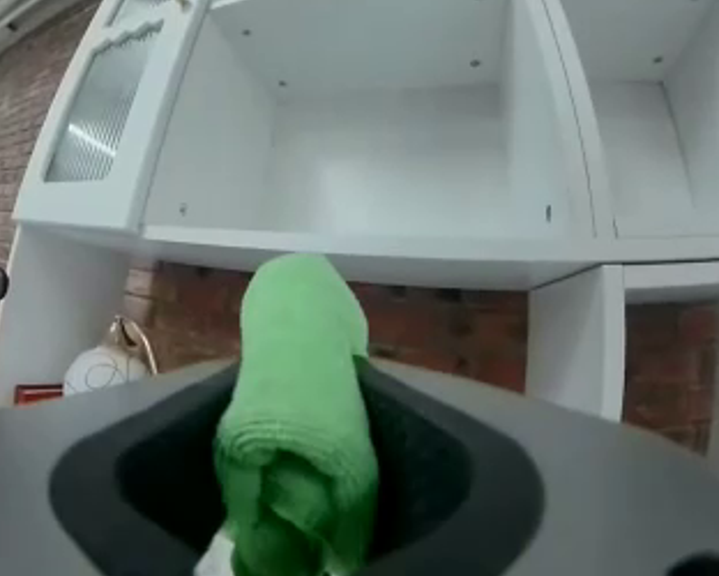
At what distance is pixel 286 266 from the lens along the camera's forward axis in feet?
0.399

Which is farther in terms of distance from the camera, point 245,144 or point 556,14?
point 245,144

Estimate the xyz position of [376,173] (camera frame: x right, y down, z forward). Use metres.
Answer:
(0.030, -0.173, 0.520)

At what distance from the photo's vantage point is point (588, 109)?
0.774 ft

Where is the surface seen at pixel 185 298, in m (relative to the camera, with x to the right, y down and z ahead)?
(-0.348, 0.034, 0.662)

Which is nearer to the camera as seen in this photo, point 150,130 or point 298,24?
point 150,130

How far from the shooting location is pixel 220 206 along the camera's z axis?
44.3cm

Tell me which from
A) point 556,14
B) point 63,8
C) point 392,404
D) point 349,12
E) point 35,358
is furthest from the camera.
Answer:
point 63,8

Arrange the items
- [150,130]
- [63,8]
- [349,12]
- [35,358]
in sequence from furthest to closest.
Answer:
1. [63,8]
2. [35,358]
3. [349,12]
4. [150,130]

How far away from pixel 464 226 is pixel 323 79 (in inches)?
12.81

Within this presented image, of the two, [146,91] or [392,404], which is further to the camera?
[146,91]

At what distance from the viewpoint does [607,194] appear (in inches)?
9.13

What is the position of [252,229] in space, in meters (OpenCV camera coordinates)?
(-0.171, -0.090, 0.534)

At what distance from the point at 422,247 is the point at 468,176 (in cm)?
28.7

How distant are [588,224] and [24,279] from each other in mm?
705

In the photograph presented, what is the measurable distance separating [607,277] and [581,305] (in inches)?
1.68

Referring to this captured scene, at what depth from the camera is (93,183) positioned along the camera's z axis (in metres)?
0.323

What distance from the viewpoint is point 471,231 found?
18.99 inches

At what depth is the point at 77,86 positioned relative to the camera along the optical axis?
372 millimetres

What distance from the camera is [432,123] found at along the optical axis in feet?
1.659

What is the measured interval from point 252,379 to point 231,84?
0.483 metres

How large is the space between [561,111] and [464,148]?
0.260 metres

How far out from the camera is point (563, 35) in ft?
0.790
